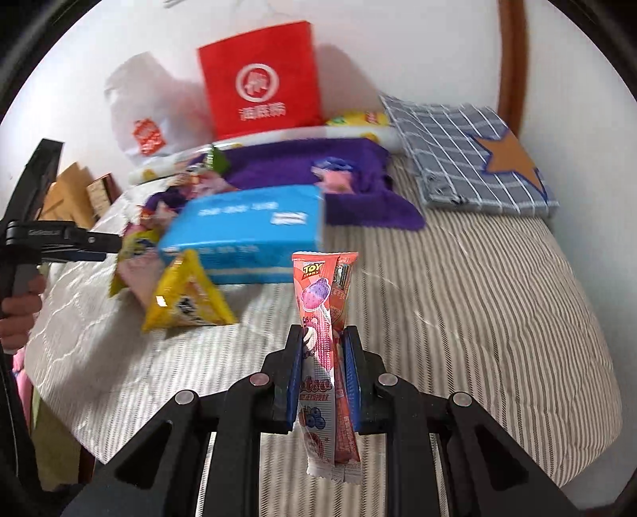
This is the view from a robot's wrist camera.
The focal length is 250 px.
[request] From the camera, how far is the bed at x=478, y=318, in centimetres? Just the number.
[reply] 18.3
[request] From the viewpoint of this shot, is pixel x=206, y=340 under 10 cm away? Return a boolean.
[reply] false
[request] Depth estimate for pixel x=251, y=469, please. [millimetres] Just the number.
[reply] 42
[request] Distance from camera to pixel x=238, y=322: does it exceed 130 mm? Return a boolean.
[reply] true
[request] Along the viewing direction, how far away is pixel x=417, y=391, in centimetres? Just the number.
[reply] 6.8
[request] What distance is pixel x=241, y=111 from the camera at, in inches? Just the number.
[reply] 15.9
